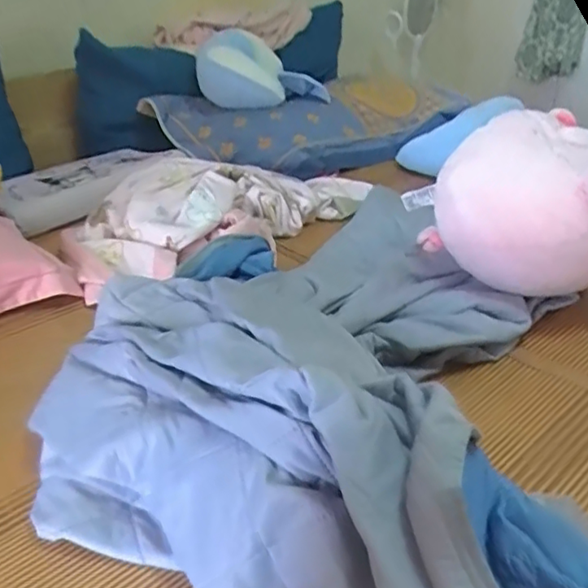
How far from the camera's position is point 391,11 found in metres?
2.05

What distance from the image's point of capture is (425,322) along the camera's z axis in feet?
2.40

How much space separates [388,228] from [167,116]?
2.837ft

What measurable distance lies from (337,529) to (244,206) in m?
0.72

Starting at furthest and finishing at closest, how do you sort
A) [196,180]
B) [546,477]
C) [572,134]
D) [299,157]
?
1. [299,157]
2. [196,180]
3. [572,134]
4. [546,477]

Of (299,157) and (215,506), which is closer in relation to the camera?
(215,506)

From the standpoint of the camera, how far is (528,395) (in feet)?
2.25

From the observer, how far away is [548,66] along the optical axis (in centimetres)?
220.9

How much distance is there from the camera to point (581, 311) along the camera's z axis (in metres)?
0.82

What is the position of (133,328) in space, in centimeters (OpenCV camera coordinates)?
(-18.4, 4.0, 69.3)

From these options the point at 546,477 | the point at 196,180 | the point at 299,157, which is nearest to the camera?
the point at 546,477

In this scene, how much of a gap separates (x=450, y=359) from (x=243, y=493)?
1.145 feet

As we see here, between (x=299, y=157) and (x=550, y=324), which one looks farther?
(x=299, y=157)

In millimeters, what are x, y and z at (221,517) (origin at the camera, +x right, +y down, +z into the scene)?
(-57, 176, 475)

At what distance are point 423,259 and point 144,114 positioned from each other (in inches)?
29.89

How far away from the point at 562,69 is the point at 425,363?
1.90 metres

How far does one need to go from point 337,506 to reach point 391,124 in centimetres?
111.9

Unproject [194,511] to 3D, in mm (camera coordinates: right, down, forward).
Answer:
(-80, 177, 489)

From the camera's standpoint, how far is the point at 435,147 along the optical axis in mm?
1330

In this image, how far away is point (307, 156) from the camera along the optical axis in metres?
1.30

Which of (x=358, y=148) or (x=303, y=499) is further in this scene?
(x=358, y=148)

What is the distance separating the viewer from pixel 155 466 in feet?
1.79

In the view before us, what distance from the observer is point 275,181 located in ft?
3.82
